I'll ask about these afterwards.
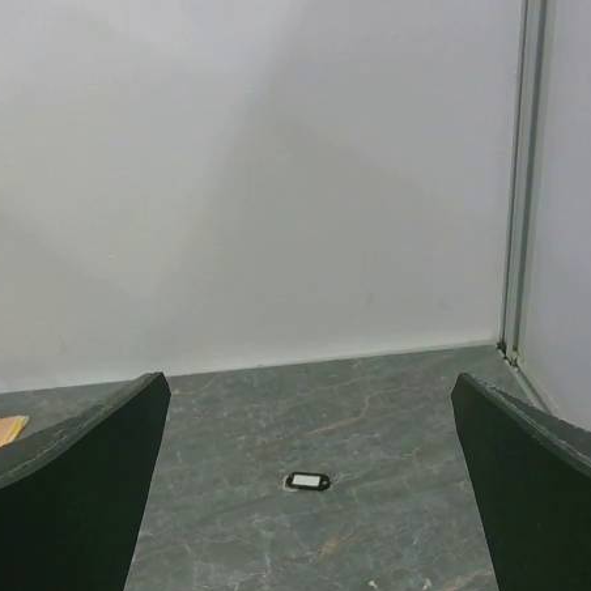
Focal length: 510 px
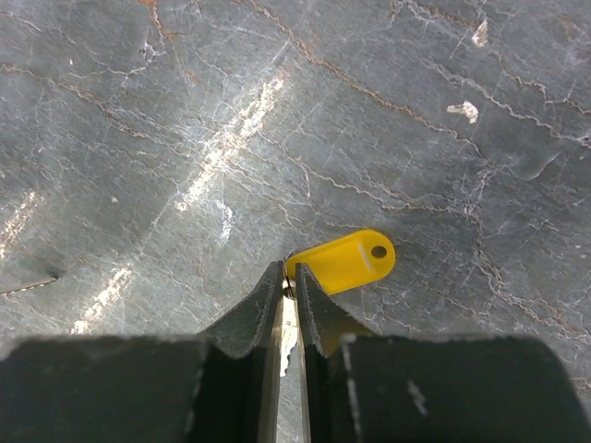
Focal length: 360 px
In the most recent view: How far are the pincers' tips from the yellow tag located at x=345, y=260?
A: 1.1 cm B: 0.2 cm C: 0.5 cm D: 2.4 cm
D
